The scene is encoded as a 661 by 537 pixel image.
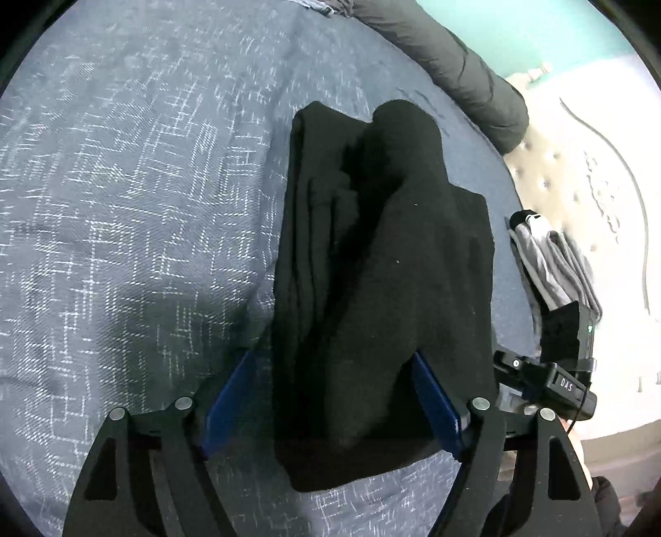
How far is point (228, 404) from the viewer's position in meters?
0.075

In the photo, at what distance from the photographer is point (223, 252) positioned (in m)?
0.114

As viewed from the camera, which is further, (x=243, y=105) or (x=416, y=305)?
(x=243, y=105)

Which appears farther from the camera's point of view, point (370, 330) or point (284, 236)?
point (284, 236)

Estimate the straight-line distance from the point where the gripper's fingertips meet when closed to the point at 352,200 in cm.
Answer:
7.9

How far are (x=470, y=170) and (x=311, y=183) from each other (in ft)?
1.603

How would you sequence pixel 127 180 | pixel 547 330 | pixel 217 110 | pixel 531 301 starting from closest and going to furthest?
pixel 127 180
pixel 217 110
pixel 547 330
pixel 531 301

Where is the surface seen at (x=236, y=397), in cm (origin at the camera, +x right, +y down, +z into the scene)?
(-3.5, 4.3, 8.2)

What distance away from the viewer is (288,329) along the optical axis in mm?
118

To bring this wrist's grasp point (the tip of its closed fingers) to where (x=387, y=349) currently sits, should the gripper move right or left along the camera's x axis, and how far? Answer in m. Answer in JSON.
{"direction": "right", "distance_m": 0.022}

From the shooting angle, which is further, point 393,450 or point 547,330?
point 547,330

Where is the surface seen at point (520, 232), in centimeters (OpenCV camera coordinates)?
(47.2, -12.2, 50.1)

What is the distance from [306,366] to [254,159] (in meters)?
0.117

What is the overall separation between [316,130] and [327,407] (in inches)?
6.33

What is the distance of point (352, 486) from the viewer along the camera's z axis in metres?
0.124

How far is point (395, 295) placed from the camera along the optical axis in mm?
100

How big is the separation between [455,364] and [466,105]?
0.933 m

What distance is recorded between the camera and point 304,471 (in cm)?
10.0

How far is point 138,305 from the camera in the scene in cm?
8.6

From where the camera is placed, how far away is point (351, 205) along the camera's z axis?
13.2 centimetres

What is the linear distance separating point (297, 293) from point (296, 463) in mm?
87

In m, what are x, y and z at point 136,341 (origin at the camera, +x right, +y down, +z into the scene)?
(-0.082, 0.025, 0.082)

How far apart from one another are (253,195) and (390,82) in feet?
1.239

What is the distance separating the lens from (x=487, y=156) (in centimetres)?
65.7

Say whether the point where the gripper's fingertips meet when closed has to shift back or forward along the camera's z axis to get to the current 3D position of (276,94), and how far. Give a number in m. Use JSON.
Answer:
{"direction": "forward", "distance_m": 0.024}

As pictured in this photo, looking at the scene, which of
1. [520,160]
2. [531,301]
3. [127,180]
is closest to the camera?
[127,180]

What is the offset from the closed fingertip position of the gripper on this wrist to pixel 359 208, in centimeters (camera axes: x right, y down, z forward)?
(1.5, -7.3, 0.1)
